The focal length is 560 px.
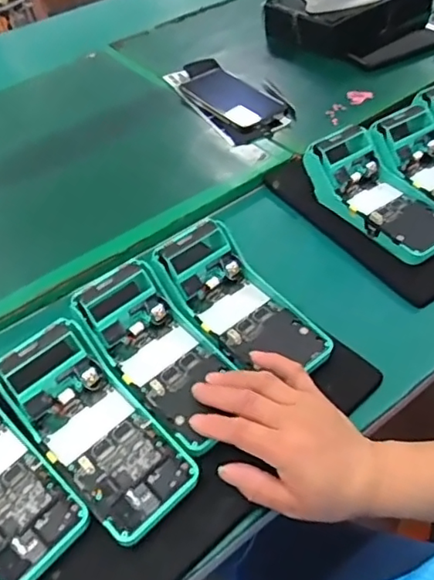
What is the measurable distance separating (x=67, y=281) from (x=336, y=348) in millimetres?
280

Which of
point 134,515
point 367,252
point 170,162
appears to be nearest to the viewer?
point 134,515

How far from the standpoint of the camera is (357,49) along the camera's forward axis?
0.878 meters

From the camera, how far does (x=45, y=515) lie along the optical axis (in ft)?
1.349

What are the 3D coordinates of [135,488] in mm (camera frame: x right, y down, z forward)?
(-59, 143, 419)

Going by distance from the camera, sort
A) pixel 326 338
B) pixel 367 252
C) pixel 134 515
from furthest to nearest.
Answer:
pixel 367 252, pixel 326 338, pixel 134 515

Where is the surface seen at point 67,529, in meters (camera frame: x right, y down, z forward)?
(-0.103, 0.165, 0.402)

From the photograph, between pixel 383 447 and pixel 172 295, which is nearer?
pixel 383 447

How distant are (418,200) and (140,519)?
1.347 feet

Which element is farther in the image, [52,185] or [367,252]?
[52,185]

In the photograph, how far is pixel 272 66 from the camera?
854 mm

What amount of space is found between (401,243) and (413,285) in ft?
0.140

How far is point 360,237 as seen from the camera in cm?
58.2

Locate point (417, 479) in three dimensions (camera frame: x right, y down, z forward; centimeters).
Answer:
(14.1, 13.3, 40.2)

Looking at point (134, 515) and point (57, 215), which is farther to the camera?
point (57, 215)

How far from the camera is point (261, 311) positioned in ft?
1.726

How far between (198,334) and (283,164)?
0.909ft

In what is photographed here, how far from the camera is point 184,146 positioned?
75.2 cm

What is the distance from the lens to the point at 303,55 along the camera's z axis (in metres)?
0.854

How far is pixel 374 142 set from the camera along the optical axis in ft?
1.987

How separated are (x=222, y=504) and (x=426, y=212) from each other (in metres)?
0.357

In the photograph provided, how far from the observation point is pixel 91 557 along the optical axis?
0.398 meters

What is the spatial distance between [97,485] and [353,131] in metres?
0.435
